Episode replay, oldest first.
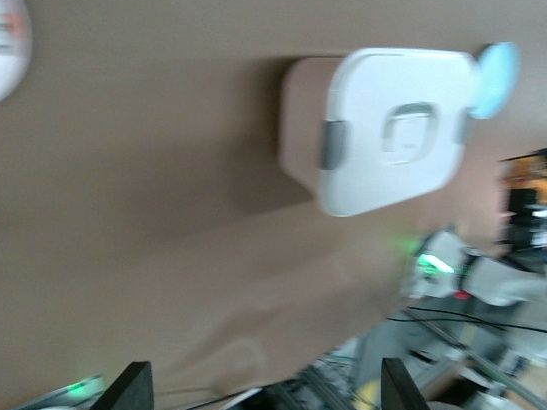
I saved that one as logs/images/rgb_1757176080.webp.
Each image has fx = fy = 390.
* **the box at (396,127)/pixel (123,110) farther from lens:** The box at (396,127).
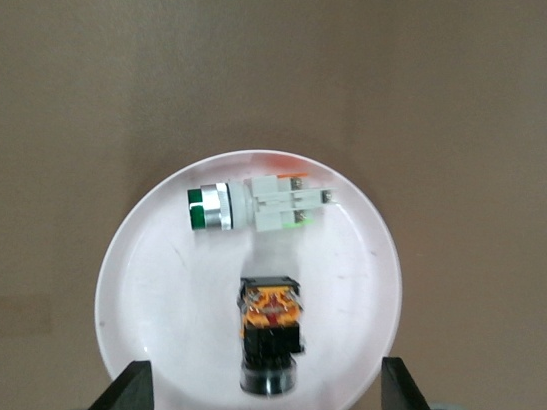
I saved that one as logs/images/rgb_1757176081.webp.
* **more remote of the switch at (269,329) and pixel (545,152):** Pixel (545,152).
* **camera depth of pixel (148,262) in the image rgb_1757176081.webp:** 23.2 centimeters.
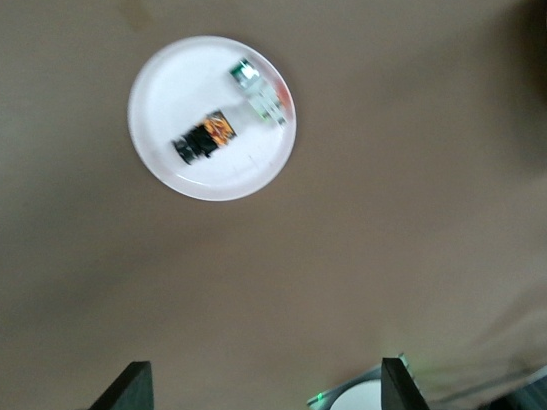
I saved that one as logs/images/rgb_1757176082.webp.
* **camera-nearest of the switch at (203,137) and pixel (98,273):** The switch at (203,137).
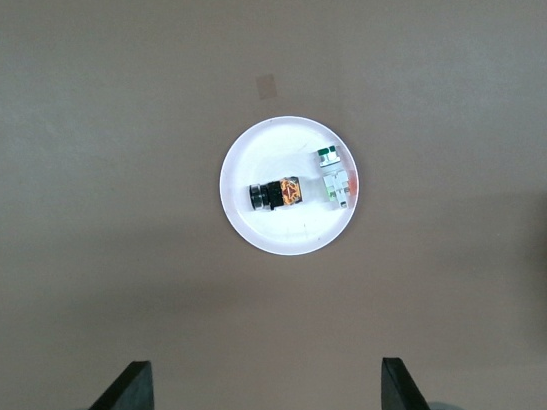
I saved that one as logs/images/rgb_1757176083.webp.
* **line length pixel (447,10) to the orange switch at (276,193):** 31.9 centimeters.
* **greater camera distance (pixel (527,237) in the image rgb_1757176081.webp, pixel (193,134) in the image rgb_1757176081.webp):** Pixel (527,237) in the image rgb_1757176081.webp.
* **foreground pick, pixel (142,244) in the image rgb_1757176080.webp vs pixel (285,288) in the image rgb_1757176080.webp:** Pixel (142,244) in the image rgb_1757176080.webp.
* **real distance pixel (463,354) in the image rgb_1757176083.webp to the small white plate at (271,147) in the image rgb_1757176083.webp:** 41.4 centimeters.
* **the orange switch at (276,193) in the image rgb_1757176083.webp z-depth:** 50.8 centimeters.
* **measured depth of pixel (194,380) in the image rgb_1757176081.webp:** 24.0 centimeters.
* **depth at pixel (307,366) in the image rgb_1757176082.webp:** 64.2 centimeters.
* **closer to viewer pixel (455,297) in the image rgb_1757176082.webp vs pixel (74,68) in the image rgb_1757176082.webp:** Pixel (74,68) in the image rgb_1757176082.webp.
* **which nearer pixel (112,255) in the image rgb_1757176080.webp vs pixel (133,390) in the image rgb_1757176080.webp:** Pixel (133,390) in the image rgb_1757176080.webp.
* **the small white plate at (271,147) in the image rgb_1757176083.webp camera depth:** 52.5 centimeters.
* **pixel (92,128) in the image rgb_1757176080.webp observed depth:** 48.5 centimeters.
